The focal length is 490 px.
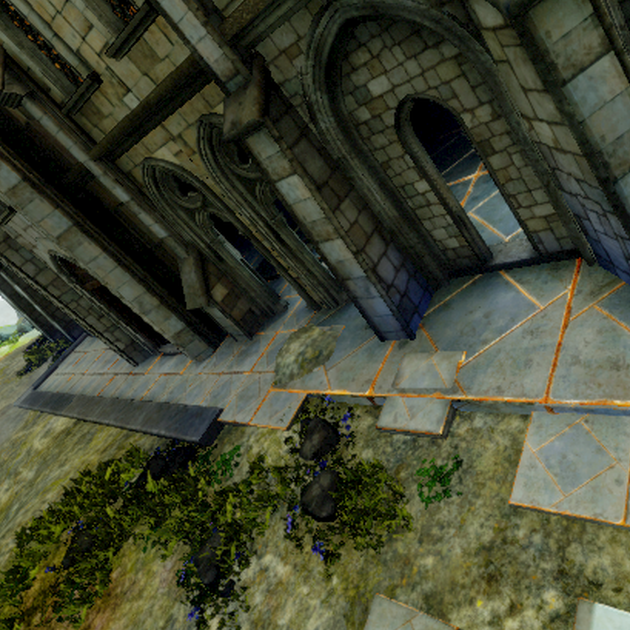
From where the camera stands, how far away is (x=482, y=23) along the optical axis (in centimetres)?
427

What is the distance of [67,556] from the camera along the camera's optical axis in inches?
385

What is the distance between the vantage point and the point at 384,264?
7.31 metres

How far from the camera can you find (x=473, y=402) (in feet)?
19.6

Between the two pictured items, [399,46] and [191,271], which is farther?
[191,271]

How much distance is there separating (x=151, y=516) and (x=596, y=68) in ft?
29.7

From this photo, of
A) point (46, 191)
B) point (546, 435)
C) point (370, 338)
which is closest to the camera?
point (546, 435)

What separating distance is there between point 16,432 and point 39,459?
4755 mm

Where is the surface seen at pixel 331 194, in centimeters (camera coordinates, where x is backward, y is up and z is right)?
(-674, 170, 25)

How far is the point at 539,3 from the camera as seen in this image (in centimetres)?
364

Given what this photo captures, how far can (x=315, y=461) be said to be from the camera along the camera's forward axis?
7421mm

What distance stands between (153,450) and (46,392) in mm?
10719

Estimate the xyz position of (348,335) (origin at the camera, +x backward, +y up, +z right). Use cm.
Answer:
(-887, -31, 64)

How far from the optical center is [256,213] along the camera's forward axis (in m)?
8.82

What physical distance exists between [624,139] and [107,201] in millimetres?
10365

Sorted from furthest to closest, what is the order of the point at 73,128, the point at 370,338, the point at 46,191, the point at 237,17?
1. the point at 46,191
2. the point at 73,128
3. the point at 370,338
4. the point at 237,17

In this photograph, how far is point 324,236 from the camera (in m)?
7.04

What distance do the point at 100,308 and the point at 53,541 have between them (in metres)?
5.93

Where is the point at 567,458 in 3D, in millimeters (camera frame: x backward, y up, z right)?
(-4838, -1413, 2538)

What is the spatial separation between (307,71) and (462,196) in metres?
4.89

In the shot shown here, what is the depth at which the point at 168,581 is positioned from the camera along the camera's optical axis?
8.20 metres

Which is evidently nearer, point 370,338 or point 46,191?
point 370,338
